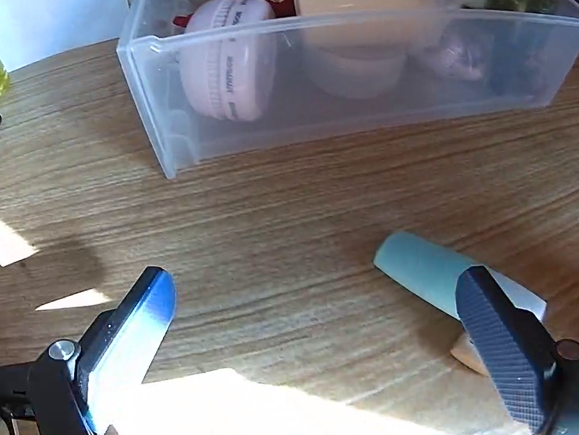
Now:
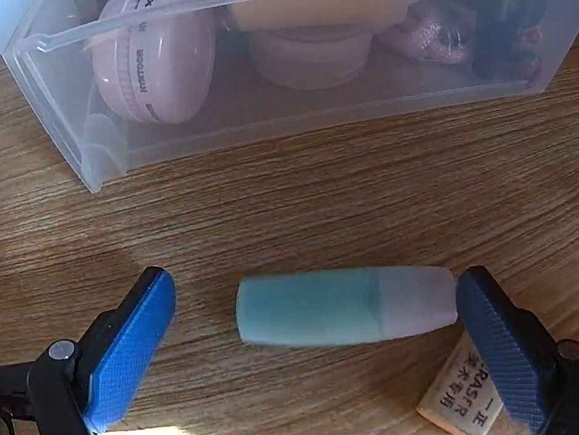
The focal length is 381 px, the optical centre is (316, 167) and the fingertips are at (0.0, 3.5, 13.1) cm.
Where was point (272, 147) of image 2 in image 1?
[326, 144]
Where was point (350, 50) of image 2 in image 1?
[390, 66]
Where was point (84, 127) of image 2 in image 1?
[166, 121]
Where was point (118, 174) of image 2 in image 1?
[192, 163]
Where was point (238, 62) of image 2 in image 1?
[295, 73]
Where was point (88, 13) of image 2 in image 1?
[155, 21]
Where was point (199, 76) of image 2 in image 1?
[266, 82]
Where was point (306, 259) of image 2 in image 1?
[359, 233]
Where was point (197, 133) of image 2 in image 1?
[260, 130]
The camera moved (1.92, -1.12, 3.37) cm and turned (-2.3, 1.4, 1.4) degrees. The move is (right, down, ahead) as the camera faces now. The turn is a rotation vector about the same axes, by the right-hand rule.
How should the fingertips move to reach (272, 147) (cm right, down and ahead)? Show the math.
In image 1: (326, 144)
Lens distortion: small
Corrected for the turn = (326, 144) rotated by (2.3, -1.4, -1.4) degrees = (316, 128)
Parallax in x = 316 − 272 = 44 px
Pixels from centre = 316 − 316 = 0 px
Depth = (focal length × move right − pixels from centre × move ahead) / parallax = (381 × 1.92 − 0 × 3.37) / 44 = (731.52 − 0) / 44 = 731.52 / 44 = 16.6 cm
Right of the camera = (x − centre x) × depth / focal length = (272 − 316) × 16.6 / 381 = -1.9 cm
Down from the camera = (y − centre y) × depth / focal length = (147 − 167) × 16.6 / 381 = -0.9 cm
From the fingertips = (right, down, depth) − fingertips = (-1.9, -0.9, 16.6) − (0.0, 3.5, 13.1) = (-1.9, -4.4, 3.5) cm
If I closed now, would that point be between the fingertips? no
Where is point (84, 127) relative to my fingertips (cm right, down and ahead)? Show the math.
In image 1: (166, 121)
Lens distortion: too large to triangulate
Depth ≈ 12.1 cm
Right of the camera ≈ -8.6 cm
Down from the camera ≈ -1.5 cm
From the fingertips = (right, down, depth) − fingertips = (-8.6, -1.5, 12.1) − (0.0, 3.5, 13.1) = (-8.6, -5.0, -1.0) cm
If I closed now, would that point be between the fingertips? no
